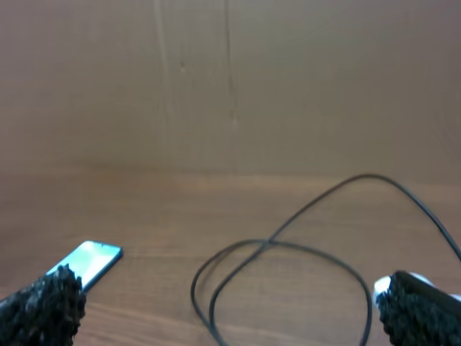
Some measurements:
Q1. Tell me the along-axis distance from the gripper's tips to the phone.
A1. 28.0 centimeters

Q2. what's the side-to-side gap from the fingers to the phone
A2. left 20.8 centimeters

